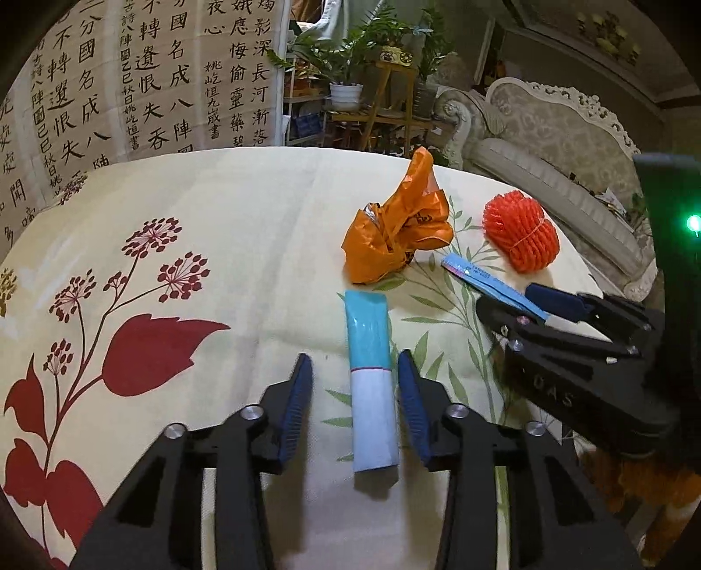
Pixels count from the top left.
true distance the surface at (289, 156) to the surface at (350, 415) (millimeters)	288
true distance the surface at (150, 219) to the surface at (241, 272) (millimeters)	129
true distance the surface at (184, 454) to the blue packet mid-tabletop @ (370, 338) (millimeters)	96
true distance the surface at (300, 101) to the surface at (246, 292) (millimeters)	1328
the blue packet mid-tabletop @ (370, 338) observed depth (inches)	5.1
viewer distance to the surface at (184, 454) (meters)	0.054
